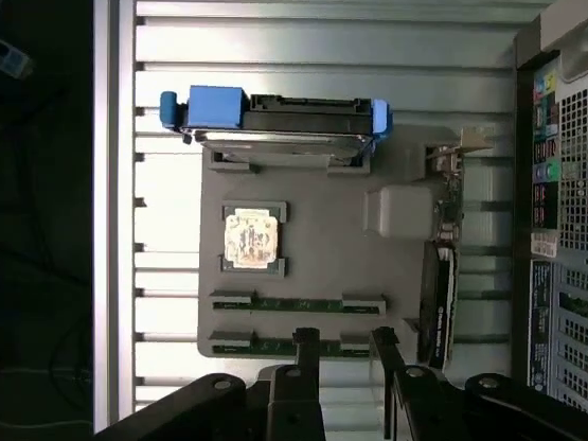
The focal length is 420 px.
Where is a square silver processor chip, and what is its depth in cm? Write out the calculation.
Position in the image: (252, 229)
Edge pixels: (250, 268), (252, 209)
Apparent size = √((252 − 250)² + (268 − 209)²) = 59 px
Physical size ≈ 4.9 cm
Distance from the camera = focal length × physical size ÷ apparent size = 420 × 4.9 ÷ 59 = 34.9 cm
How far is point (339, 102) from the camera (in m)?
0.212
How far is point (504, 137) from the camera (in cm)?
36.9
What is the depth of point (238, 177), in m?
0.357
